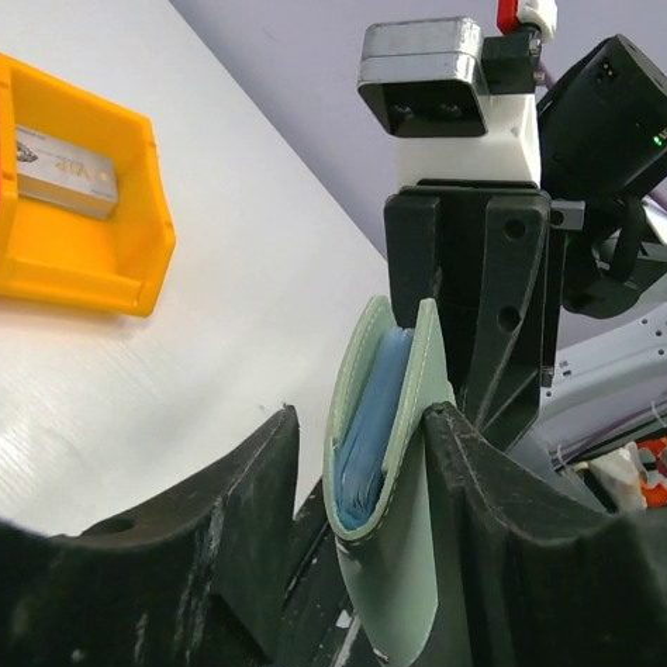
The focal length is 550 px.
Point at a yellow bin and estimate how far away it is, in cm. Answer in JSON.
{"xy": [127, 273], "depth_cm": 46.2}
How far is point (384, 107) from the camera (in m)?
0.198
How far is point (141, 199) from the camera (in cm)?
46.2
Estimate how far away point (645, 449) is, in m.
1.056
